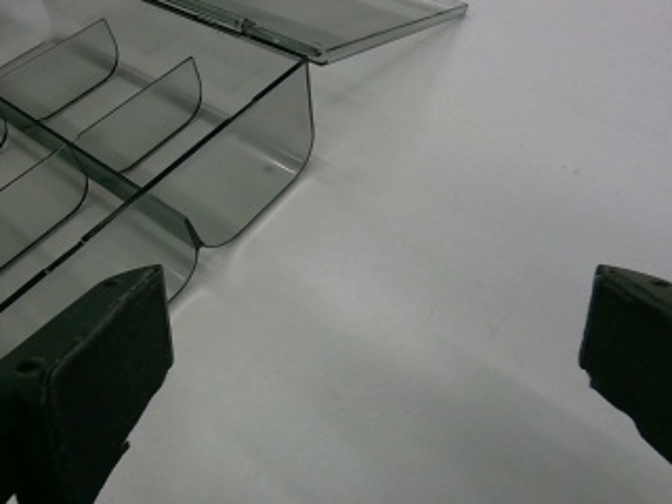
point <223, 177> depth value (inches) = 5.5
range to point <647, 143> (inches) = 6.7
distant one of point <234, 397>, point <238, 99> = point <238, 99>
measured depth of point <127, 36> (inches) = 9.4
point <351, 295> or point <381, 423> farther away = point <351, 295>
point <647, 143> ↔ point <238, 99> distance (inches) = 6.5
